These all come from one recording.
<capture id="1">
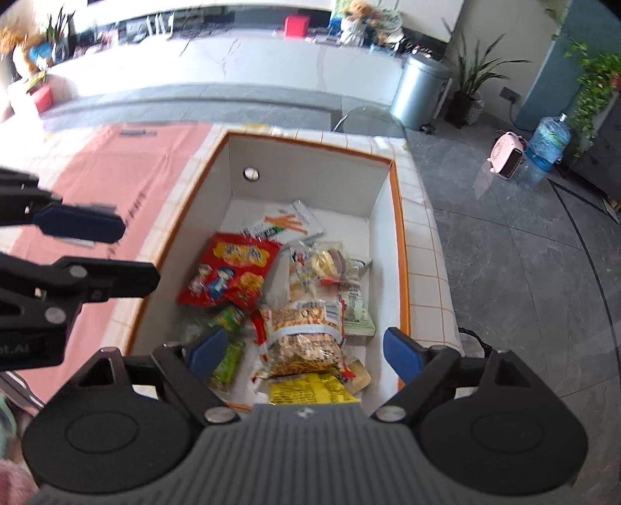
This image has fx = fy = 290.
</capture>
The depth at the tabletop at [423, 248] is forty-two centimetres.
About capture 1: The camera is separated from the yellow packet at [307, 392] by twenty-one centimetres.
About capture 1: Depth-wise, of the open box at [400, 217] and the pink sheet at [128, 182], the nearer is the open box.
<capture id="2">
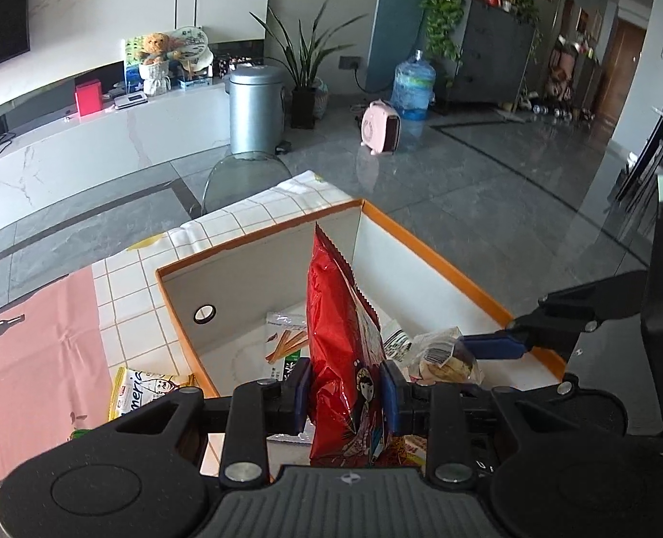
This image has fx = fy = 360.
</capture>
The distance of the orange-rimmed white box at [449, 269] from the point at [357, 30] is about two hundred eighteen centimetres.
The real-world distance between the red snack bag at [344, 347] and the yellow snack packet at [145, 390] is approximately twenty-four centimetres.
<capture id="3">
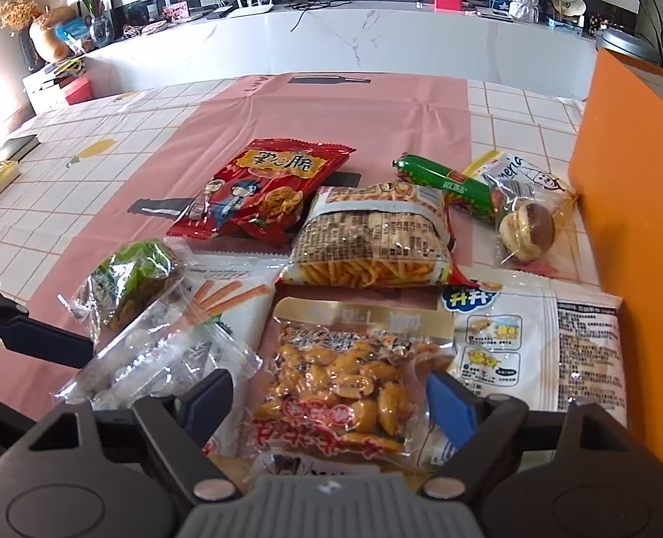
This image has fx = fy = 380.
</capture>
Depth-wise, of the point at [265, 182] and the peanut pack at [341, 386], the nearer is the peanut pack at [341, 386].
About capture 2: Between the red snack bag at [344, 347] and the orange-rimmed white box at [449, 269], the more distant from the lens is the orange-rimmed white box.
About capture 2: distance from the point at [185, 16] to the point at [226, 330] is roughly one hundred sixty-eight centimetres
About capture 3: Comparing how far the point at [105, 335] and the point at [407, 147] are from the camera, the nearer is the point at [105, 335].
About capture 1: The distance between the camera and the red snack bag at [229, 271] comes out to thirty centimetres.
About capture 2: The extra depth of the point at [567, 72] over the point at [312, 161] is one hundred eighty-two centimetres.
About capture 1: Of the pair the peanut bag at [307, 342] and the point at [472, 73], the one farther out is the point at [472, 73].
